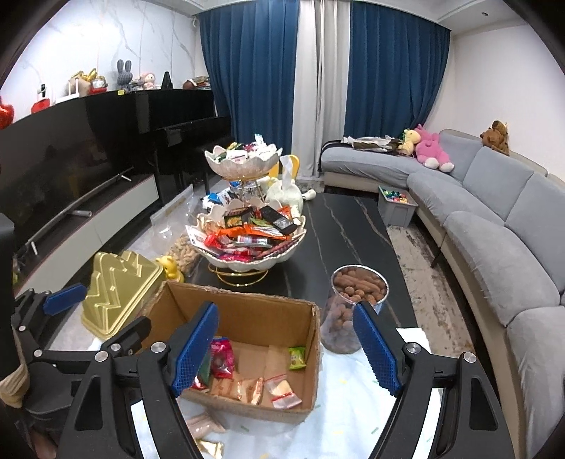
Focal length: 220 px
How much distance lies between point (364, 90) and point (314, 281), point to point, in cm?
~234.5 cm
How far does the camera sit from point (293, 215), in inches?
~21.5 in
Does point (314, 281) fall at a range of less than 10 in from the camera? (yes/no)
No
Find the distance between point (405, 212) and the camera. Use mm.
~1448 mm
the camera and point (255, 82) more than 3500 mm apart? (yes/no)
No
